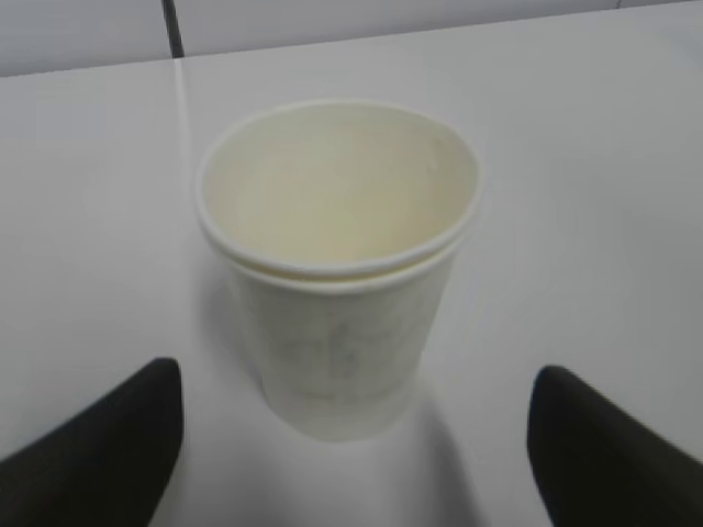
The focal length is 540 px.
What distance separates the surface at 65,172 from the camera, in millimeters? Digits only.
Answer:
267
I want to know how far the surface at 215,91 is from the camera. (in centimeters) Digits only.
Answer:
34
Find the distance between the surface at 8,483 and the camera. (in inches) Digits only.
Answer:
3
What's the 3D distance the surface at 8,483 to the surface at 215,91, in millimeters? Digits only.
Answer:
297
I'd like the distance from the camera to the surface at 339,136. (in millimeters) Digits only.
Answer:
164
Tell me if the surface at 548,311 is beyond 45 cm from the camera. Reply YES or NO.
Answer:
NO
